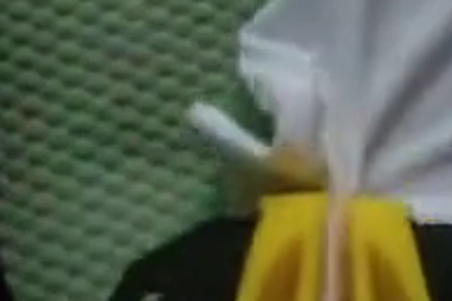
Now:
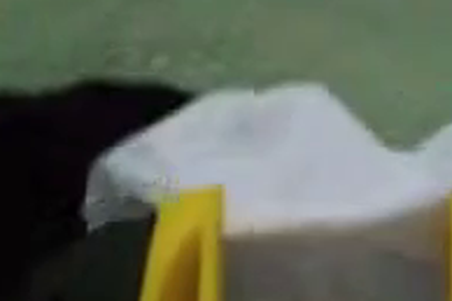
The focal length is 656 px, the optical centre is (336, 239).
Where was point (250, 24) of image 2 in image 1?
out of view
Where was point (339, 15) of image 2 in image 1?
out of view
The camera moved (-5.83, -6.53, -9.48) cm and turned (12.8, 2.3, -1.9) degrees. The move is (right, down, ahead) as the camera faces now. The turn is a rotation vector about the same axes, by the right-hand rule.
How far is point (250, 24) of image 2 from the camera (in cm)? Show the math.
Same point in image 1: out of view, so can't triangulate
Depth ≈ 33.4 cm
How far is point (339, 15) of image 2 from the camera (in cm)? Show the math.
Same point in image 1: out of view, so can't triangulate
Depth ≈ 34.2 cm
